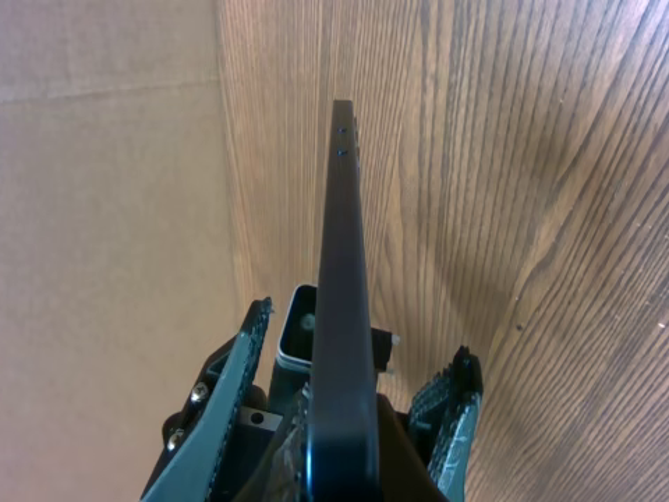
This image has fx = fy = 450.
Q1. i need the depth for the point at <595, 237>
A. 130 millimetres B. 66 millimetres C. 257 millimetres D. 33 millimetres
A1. C.

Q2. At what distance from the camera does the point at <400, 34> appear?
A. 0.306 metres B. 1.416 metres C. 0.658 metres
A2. A.

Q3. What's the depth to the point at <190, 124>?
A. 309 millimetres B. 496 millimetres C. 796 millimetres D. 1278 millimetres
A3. B.

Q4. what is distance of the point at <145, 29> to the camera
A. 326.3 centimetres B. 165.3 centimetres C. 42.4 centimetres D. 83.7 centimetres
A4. C.

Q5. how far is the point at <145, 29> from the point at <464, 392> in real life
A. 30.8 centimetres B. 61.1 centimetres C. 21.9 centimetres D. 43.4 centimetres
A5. D.

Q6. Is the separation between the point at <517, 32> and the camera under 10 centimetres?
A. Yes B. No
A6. B.

